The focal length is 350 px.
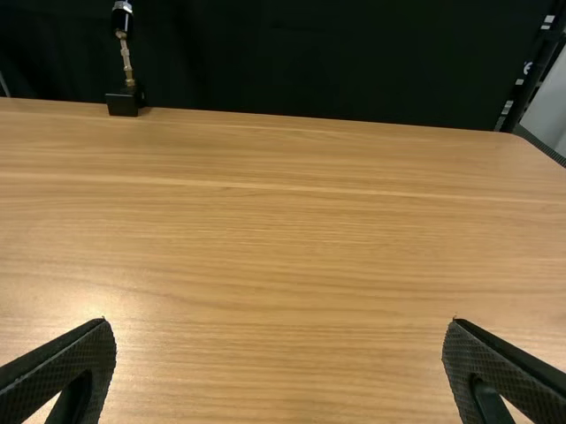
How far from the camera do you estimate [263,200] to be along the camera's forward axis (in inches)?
15.52

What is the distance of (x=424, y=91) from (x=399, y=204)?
50.3cm

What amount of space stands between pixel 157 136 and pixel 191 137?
49mm

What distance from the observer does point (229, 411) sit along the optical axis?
0.694ft

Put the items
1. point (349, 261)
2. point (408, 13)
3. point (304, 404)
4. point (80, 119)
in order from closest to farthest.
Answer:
point (304, 404) → point (349, 261) → point (80, 119) → point (408, 13)

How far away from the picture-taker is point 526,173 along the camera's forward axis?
499 mm

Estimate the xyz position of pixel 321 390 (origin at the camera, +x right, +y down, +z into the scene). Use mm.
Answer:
(29, 118, 226)

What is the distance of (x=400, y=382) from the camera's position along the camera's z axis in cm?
23.5

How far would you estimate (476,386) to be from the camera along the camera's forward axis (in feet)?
0.264

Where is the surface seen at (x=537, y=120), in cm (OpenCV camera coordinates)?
(148.0, -53.2, 193.4)

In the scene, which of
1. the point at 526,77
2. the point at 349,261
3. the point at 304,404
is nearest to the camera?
the point at 304,404

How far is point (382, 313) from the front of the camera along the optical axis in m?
0.280

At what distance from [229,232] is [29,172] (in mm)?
262

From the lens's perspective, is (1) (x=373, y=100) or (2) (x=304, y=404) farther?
(1) (x=373, y=100)

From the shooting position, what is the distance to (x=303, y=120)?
59.3 centimetres

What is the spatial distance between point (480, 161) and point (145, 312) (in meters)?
0.510

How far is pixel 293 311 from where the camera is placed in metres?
0.275

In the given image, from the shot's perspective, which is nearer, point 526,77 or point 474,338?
point 474,338

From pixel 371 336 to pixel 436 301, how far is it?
74 millimetres

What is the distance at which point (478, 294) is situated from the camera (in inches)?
11.98

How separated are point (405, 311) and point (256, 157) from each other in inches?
11.11

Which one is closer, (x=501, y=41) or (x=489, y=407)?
(x=489, y=407)

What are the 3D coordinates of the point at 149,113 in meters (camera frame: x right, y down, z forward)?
(-0.211, -0.166, 0.567)
